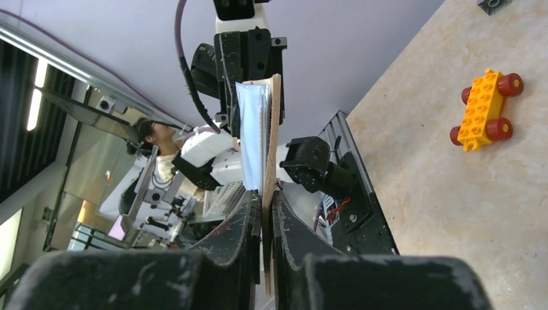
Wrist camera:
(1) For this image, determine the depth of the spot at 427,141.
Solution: Maybe 44cm.
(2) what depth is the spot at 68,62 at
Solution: The camera is 74cm from the spot at 68,62.
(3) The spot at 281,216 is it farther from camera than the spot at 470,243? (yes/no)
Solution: No.
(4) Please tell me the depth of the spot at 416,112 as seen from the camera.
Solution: Looks like 50cm.
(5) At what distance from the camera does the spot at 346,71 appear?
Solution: Its depth is about 74cm.
